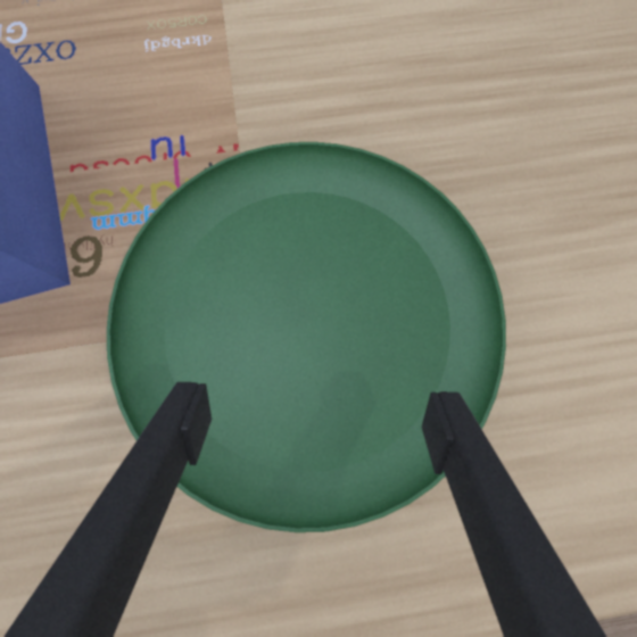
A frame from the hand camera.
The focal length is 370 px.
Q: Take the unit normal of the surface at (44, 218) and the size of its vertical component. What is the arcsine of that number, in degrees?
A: Roughly 0 degrees.
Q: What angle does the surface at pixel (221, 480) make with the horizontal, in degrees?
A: Roughly 26 degrees.
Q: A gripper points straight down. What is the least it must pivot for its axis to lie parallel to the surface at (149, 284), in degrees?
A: Roughly 67 degrees.
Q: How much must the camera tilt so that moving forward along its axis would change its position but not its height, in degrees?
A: Roughly 77 degrees.
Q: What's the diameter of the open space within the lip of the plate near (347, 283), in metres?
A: Roughly 0.16m.
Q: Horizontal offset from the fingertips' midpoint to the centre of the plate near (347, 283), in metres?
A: Roughly 0.04m.
